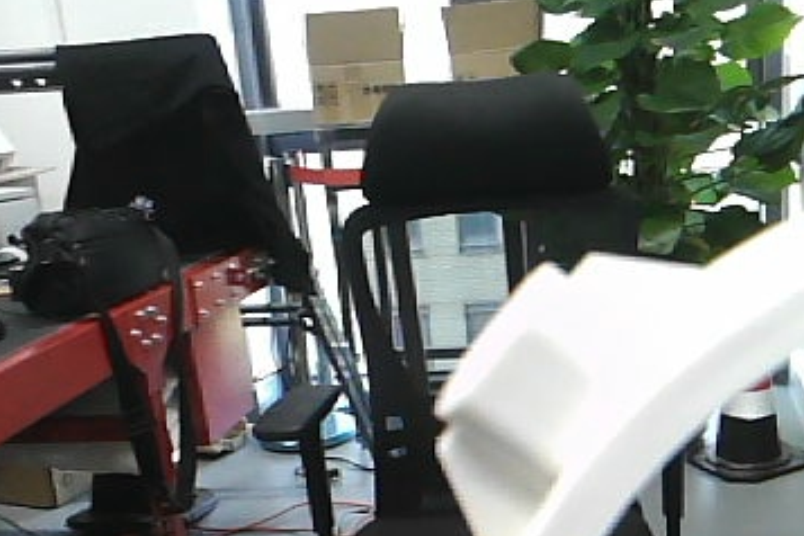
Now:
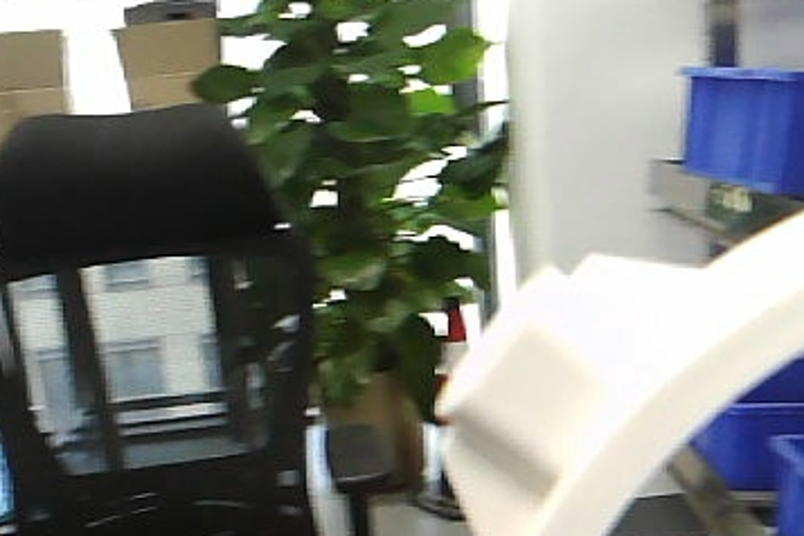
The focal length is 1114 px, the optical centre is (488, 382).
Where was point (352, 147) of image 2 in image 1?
[658, 118]
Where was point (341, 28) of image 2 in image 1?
[653, 4]
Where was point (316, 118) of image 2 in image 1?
[623, 90]
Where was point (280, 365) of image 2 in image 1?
hidden
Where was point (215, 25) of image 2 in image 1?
[536, 3]
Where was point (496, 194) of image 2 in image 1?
[793, 167]
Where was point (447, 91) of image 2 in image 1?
[747, 65]
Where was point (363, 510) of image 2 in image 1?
hidden
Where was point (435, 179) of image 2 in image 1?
[729, 151]
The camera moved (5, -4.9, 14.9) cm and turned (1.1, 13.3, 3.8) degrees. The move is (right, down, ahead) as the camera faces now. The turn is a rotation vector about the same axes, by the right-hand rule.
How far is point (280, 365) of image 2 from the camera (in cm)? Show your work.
Match in image 1: hidden, so can't triangulate
Depth by eye ≈ 163.1 cm
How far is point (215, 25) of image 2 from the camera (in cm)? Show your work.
Match in image 1: (536, 3)
Lens distortion: small
Without the rotation = (536, 3) rotated by (-1.1, -13.3, -3.8) degrees = (250, 26)
Shift in x = 250 - 215 = 35 px
Pixels from centre = 250 - 488 = -238 px
Depth = (focal length · move right - pixels from centre · move ahead) / shift = (1114 · 5 - (-238) · 14.9) / 35 = (5570 - (-3546.2)) / 35 = 9116.2 / 35 = 260.5 cm
